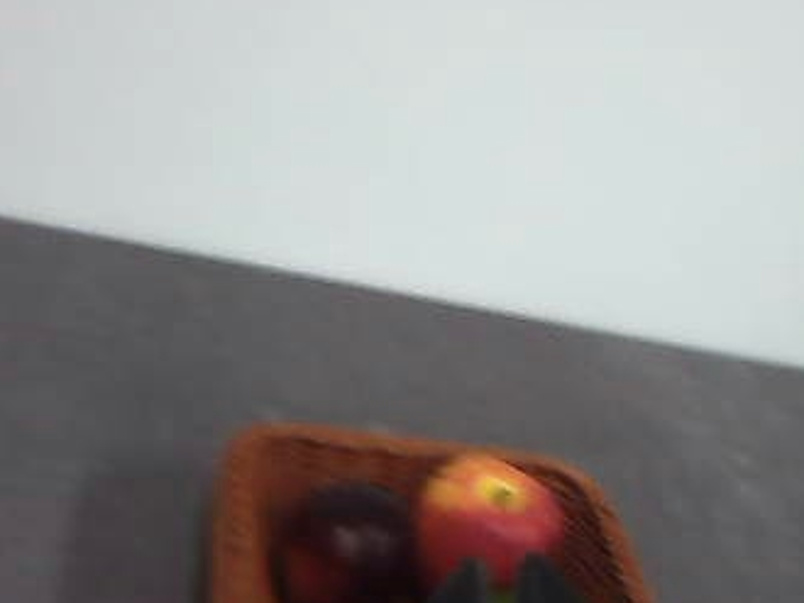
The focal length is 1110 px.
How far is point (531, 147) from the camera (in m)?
0.81
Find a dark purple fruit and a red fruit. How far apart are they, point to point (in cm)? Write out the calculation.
Dark purple fruit: pixel (343, 555), depth ~ 47.7 cm
Red fruit: pixel (489, 511), depth ~ 50.1 cm
Difference across the image ~ 6.4 cm
Depth difference = 50.1 - 47.7 = 2.4 cm
Distance = sqrt(difference across the image**2 + depth difference**2) = sqrt(6.4**2 + 2.4**2) = 6.8 cm
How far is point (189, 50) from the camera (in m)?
0.73
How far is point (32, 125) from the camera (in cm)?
73.3
